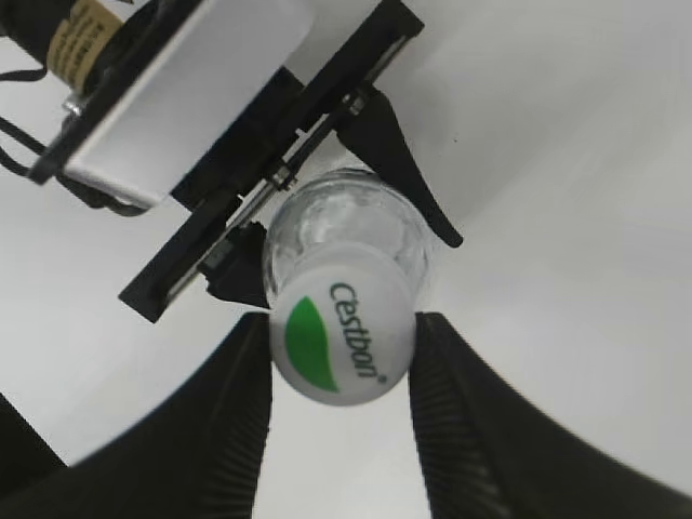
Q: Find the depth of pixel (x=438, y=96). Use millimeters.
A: ~270 mm
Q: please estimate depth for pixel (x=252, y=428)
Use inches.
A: ~3.9 in
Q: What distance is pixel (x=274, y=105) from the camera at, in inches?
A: ~6.9 in
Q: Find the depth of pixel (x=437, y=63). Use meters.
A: ~0.267 m
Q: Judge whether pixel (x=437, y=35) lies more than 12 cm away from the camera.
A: yep
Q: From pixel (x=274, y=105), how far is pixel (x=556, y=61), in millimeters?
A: ~158 mm
